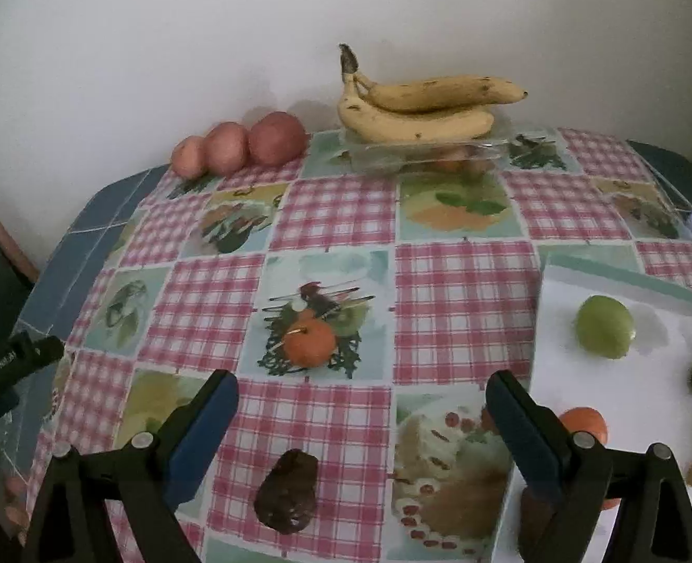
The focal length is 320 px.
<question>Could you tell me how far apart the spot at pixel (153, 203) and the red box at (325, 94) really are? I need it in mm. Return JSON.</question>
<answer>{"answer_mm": null}</answer>
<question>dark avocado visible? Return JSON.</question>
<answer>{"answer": true}</answer>
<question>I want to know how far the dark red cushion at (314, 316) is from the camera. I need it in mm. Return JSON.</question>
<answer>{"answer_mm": null}</answer>
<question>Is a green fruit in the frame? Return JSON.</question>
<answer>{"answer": true}</answer>
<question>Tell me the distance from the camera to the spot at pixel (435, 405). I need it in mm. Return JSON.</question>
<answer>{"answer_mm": 194}</answer>
